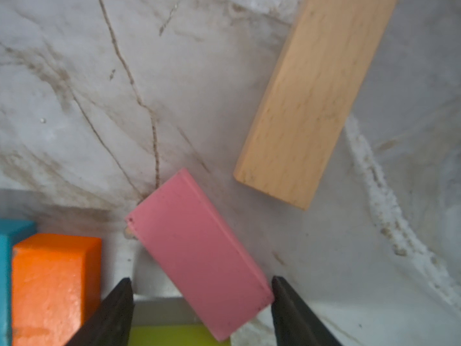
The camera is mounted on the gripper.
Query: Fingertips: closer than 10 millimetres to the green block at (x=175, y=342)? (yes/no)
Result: No.
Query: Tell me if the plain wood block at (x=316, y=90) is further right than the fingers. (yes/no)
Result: Yes.
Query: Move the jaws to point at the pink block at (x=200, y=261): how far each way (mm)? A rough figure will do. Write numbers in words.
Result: Left by two millimetres, then up by twenty-one millimetres.
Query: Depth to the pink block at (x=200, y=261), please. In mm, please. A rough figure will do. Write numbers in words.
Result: Eighty-two millimetres.
